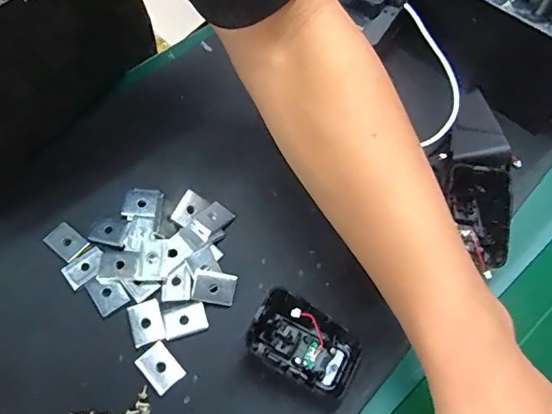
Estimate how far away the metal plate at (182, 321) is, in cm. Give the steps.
Edge pixels: (163, 321), (208, 321)
True size ≈ 2.9 cm
Size in the image = 208 − 163 = 45 px
Focal length ≈ 470 px
Distance = focal length × true size ÷ size in the image = 470 × 2.9 ÷ 45 = 30.3 cm
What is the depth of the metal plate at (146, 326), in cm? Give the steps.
Edge pixels: (140, 303), (150, 343)
True size ≈ 2.7 cm
Size in the image = √((150 − 140)² + (343 − 303)²) = 41 px
Distance = focal length × true size ÷ size in the image = 470 × 2.7 ÷ 41 = 31.0 cm
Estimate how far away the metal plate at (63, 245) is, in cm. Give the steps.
Edge pixels: (53, 229), (79, 254)
True size ≈ 2.6 cm
Size in the image = √((79 − 53)² + (254 − 229)²) = 36 px
Distance = focal length × true size ÷ size in the image = 470 × 2.6 ÷ 36 = 33.9 cm
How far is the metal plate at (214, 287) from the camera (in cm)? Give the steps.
Edge pixels: (192, 283), (235, 291)
True size ≈ 2.9 cm
Size in the image = √((235 − 192)² + (291 − 283)²) = 44 px
Distance = focal length × true size ÷ size in the image = 470 × 2.9 ÷ 44 = 31.0 cm
